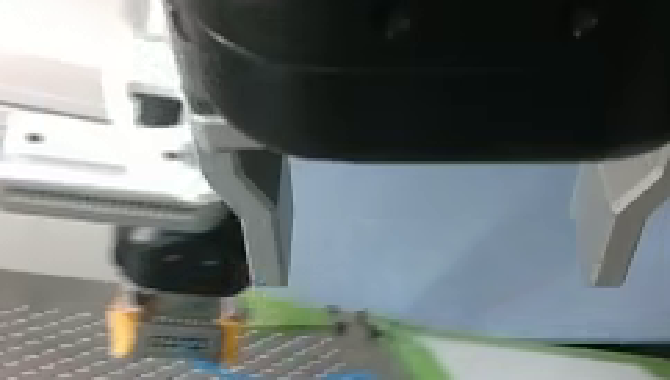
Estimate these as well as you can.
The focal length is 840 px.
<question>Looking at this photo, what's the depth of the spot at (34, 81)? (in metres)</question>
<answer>1.088</answer>
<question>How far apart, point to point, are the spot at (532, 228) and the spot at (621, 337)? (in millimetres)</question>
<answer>186</answer>
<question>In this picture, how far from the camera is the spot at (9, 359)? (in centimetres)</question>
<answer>51.9</answer>
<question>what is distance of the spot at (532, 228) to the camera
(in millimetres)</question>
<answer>961</answer>
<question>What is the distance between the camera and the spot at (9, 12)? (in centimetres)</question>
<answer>119.3</answer>
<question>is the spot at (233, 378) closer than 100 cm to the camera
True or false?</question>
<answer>true</answer>
